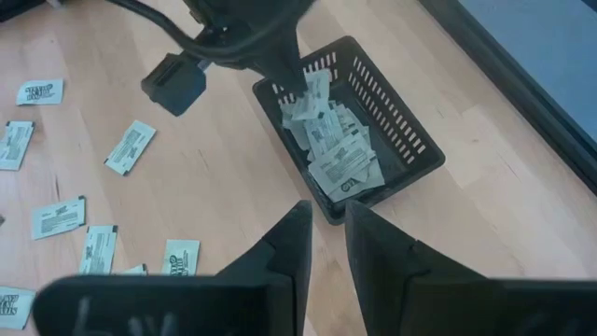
the bin at column 401, row 126 offset left or right (millimeters) ... 86 right
gripper advance to level with the bin at column 401, row 126 (millimeters) ... 184
